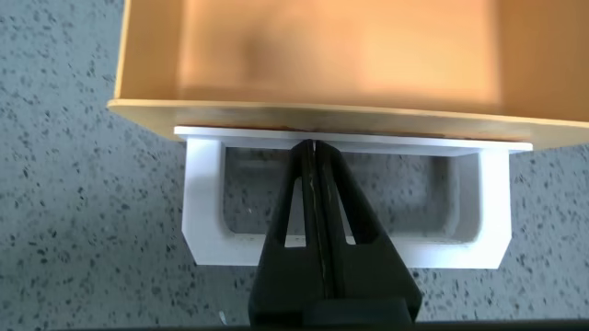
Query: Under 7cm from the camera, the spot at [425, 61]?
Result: nope
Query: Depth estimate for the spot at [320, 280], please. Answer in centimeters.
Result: The distance from the camera to the spot at [320, 280] is 7.5cm.
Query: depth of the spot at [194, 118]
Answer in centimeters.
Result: The distance between the lens and the spot at [194, 118] is 10.8cm.
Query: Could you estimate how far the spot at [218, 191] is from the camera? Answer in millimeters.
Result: The estimated depth of the spot at [218, 191] from the camera is 133mm.
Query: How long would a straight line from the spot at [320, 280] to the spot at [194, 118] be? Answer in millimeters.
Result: As the crow flies, the spot at [320, 280] to the spot at [194, 118] is 71mm.
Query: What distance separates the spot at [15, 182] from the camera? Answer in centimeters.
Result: The camera sees the spot at [15, 182] at a depth of 15.7cm.
